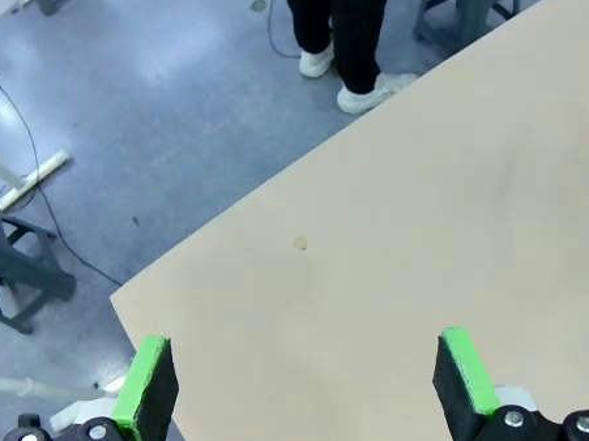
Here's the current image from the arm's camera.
distance from camera to the surface at (50, 123):
2007 millimeters
the surface at (417, 47) depth:
1777 millimeters
camera-to-surface at (519, 80) distance:
637 millimeters
the surface at (521, 17) z distance from camera:
683 millimeters
the surface at (137, 312) range from camera:
607 millimeters
the surface at (447, 230) distance from the surface at (272, 105):
1325 millimeters
the surface at (519, 80) → the surface at (521, 17) length:
145 millimeters
direct distance the surface at (417, 47)–the surface at (50, 123):
1684 millimeters
